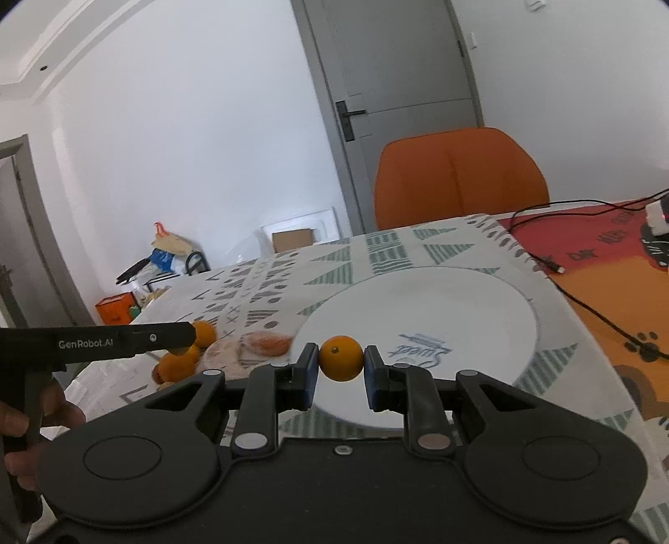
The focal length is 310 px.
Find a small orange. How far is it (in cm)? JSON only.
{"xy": [340, 355], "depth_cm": 12.7}
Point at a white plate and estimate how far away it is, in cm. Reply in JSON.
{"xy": [444, 320], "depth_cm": 29.3}
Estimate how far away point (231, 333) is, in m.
0.392
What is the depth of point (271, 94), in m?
1.532
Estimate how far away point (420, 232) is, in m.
0.541
